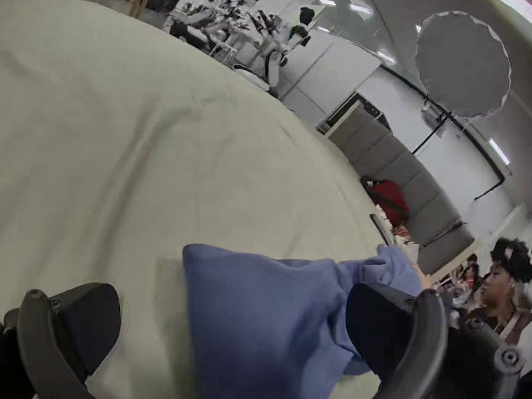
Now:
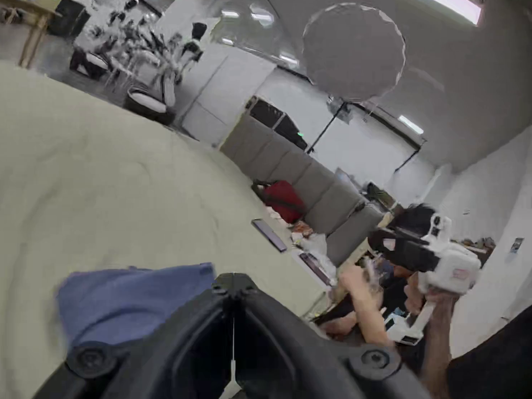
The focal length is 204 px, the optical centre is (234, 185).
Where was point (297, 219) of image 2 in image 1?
[399, 223]
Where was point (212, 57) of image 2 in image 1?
[315, 44]
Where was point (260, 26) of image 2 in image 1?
[359, 18]
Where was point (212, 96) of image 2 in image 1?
[313, 84]
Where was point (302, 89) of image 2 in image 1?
[398, 91]
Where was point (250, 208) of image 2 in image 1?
[367, 202]
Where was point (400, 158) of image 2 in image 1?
[483, 186]
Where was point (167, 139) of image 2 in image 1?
[291, 116]
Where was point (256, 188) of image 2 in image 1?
[365, 183]
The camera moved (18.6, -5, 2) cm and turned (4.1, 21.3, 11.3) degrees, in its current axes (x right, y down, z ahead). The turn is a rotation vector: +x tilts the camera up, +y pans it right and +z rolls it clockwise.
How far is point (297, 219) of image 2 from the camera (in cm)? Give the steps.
Same point in image 1: (399, 223)
Lens distortion: too large to triangulate
Depth by eye ≈ 97.2 cm
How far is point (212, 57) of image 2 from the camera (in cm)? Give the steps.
Same point in image 1: (315, 44)
Lens distortion: too large to triangulate
Depth by eye ≈ 337.1 cm
